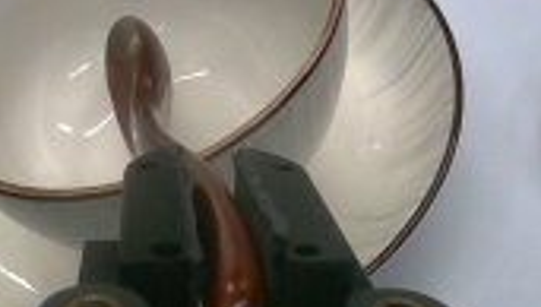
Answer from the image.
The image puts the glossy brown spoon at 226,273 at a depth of 9.2 centimetres.
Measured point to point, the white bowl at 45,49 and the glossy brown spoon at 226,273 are 14.4 centimetres apart.
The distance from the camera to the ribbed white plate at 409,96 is 21.5 centimetres.
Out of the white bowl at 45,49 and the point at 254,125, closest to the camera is the point at 254,125.
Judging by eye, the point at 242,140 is 14.4 centimetres from the camera.
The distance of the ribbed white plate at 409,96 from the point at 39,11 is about 11.6 centimetres.
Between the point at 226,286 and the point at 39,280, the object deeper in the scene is the point at 39,280.
